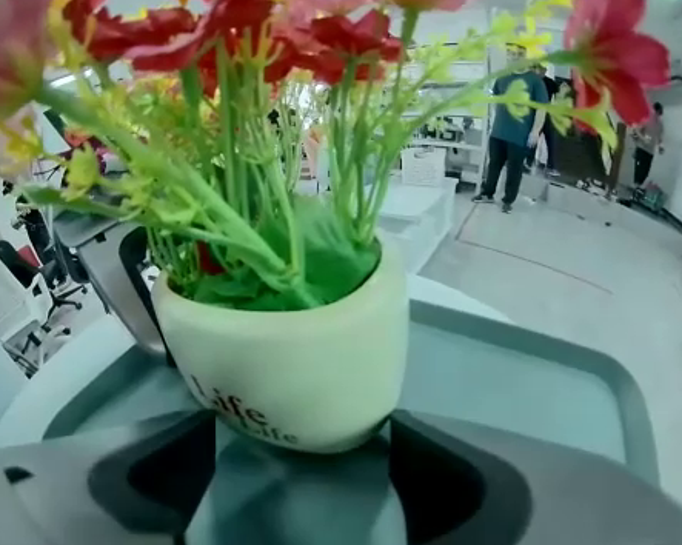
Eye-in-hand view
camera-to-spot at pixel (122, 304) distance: 9.8 centimetres
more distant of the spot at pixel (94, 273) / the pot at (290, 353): the spot at pixel (94, 273)
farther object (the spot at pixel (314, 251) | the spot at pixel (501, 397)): the spot at pixel (501, 397)
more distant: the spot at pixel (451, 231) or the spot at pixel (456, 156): the spot at pixel (456, 156)
